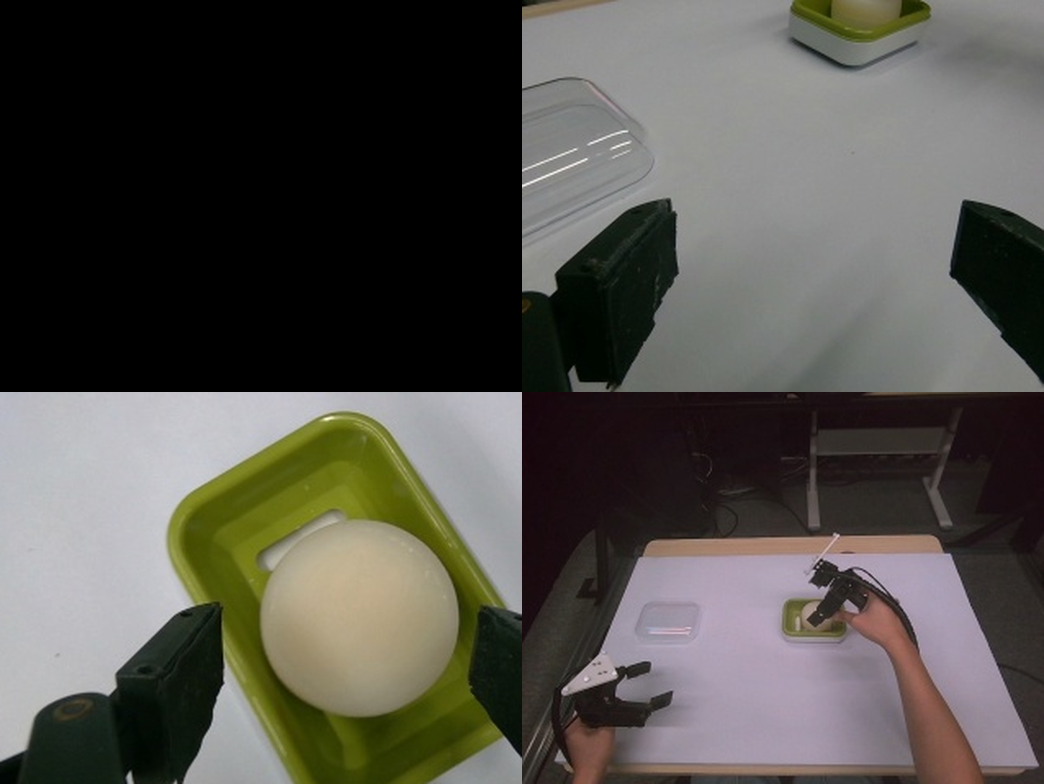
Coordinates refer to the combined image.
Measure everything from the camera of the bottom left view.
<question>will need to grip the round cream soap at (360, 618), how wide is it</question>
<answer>Edge to edge, the round cream soap at (360, 618) spans 6.4 cm.</answer>
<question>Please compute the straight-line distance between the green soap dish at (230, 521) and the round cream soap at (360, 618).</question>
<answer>The Euclidean distance from the green soap dish at (230, 521) to the round cream soap at (360, 618) measures 6.8 cm.</answer>
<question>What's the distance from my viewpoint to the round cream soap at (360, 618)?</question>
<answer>From where the picture was taken, the round cream soap at (360, 618) is about 11.7 cm away.</answer>
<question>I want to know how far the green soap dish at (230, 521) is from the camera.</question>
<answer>The distance from the camera to the green soap dish at (230, 521) is 15.0 cm.</answer>
